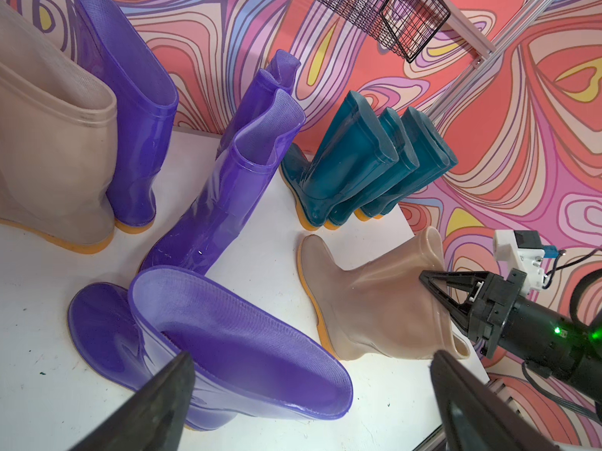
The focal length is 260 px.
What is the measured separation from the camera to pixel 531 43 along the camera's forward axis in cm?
63.1

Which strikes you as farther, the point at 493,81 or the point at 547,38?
the point at 493,81

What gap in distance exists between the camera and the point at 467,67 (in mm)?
740

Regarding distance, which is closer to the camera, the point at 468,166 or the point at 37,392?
the point at 37,392

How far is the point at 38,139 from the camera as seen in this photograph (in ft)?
0.755

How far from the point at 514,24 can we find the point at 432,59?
8.50 inches

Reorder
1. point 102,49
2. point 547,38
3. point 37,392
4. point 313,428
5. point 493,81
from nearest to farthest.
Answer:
point 102,49
point 37,392
point 313,428
point 547,38
point 493,81

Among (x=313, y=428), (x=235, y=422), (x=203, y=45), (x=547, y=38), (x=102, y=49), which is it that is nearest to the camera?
(x=102, y=49)

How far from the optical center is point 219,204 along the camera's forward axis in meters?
0.367

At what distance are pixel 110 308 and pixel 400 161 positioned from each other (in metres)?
0.502

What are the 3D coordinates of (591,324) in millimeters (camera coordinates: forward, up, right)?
(229, -87, 270)

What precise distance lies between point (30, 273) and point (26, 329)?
0.069m

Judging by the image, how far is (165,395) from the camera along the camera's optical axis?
8.0 cm

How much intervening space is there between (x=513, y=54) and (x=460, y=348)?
769 millimetres

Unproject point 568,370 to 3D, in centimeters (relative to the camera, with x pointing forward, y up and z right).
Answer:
(22.9, -12.5, 24.8)

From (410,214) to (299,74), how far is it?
0.597 m

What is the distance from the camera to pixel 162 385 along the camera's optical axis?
7.9 cm

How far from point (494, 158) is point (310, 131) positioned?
52.9 centimetres

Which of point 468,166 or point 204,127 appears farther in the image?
point 468,166

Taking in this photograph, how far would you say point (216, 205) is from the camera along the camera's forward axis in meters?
0.376

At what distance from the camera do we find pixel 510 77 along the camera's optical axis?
0.669 meters

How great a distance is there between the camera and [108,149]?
10.18 inches

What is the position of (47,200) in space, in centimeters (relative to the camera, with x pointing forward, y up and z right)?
(29.7, 2.6, -27.9)
